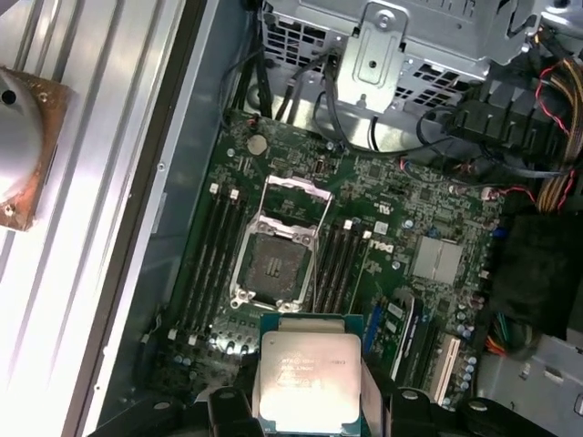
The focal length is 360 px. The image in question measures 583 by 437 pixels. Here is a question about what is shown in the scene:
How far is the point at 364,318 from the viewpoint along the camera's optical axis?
0.372m

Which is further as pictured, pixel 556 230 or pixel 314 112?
pixel 314 112

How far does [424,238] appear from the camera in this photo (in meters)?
0.365

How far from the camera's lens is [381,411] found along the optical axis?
0.112m

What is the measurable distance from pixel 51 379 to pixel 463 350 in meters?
0.436

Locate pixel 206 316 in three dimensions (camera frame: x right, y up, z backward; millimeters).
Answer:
(-84, -95, -363)

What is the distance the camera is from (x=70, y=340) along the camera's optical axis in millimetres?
381

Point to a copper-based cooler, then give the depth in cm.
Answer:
(18, 137), 33.9 cm

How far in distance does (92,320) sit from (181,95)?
0.472ft

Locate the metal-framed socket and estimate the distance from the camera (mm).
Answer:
(273, 259), 366 mm

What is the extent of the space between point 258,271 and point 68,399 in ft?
0.625

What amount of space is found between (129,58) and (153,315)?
0.879ft

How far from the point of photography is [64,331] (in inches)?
14.98

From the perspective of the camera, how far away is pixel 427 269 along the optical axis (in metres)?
0.366

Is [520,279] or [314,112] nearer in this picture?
[520,279]

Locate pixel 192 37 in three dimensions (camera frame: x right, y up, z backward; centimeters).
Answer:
(-5.8, 11.0, -21.4)

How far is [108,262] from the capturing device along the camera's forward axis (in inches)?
8.39

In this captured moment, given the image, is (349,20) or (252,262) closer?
(349,20)

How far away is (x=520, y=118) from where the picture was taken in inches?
11.90

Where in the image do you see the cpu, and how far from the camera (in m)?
[306,379], 0.151 m
